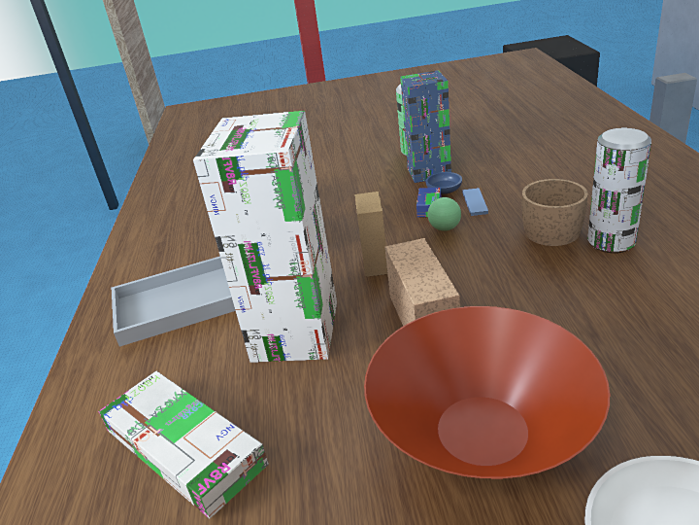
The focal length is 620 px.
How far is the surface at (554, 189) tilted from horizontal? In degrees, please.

89°.

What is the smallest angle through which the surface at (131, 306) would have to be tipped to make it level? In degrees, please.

0°.

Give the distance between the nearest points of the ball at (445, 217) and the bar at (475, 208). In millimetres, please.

28 millimeters.

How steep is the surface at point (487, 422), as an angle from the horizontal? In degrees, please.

0°.

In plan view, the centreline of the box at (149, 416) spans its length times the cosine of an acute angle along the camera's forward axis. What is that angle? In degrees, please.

44°.

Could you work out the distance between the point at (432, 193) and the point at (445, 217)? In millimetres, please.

85 millimeters.

